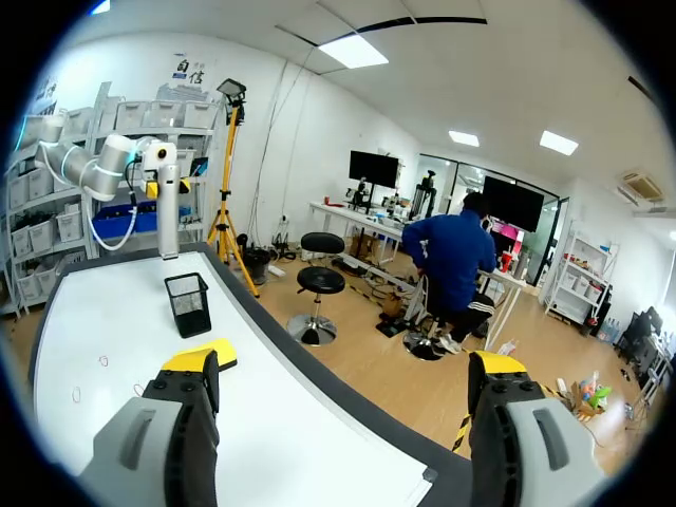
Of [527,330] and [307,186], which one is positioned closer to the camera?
[527,330]

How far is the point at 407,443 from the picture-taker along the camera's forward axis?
0.234 metres

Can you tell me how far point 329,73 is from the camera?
238.4 centimetres

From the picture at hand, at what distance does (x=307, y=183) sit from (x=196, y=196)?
1.661 meters

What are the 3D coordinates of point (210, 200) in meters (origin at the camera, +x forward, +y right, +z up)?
(2.090, -1.468, 0.647)

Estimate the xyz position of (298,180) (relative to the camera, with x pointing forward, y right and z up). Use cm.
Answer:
(300.6, -64.5, 112.4)

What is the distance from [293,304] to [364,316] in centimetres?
64.3

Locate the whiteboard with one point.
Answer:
(96, 306)

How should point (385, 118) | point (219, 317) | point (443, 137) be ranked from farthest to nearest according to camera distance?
1. point (443, 137)
2. point (385, 118)
3. point (219, 317)

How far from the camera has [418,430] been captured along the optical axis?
35.76 inches

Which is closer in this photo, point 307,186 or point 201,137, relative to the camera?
point 201,137

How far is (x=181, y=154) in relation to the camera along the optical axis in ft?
4.251

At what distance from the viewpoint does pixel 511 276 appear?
4.434ft

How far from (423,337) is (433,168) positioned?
16.630 feet

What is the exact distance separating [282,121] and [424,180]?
276.1 centimetres

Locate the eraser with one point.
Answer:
(220,352)

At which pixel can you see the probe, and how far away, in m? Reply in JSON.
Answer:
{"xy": [167, 206], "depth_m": 0.313}

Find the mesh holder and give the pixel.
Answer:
(188,304)

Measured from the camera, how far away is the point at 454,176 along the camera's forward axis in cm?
500.8

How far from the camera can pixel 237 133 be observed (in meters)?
2.084

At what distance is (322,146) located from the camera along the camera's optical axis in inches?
121.04
